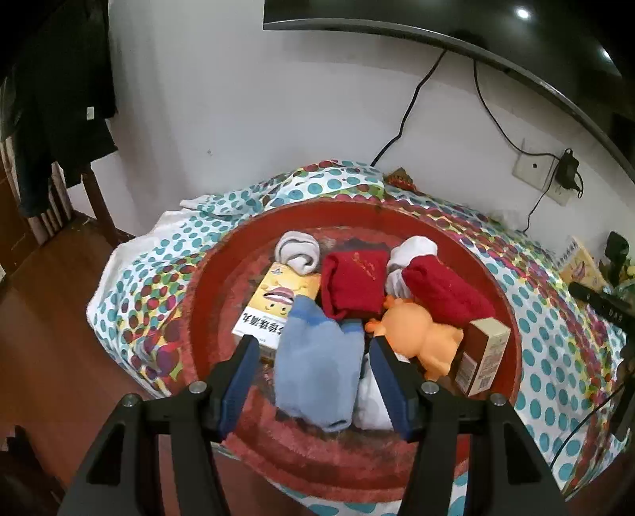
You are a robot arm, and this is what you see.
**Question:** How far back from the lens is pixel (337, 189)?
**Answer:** About 0.387 m

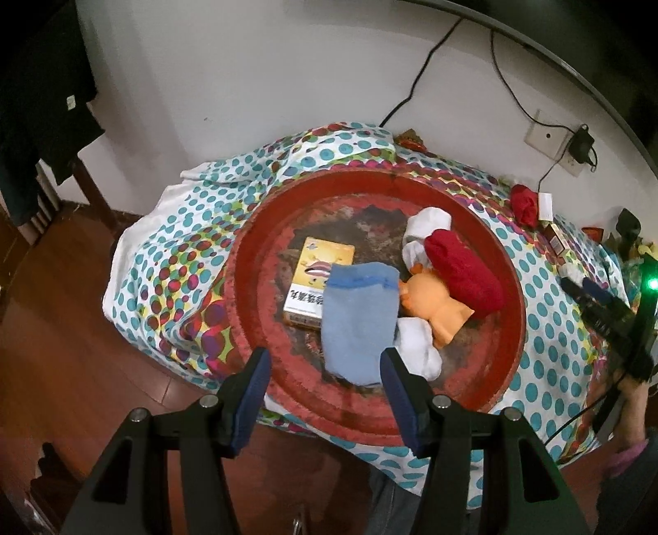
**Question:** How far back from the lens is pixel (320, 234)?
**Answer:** About 0.298 m

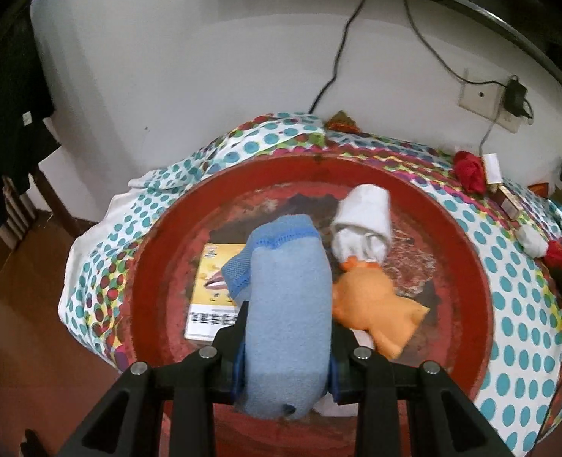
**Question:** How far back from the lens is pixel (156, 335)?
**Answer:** About 0.160 m

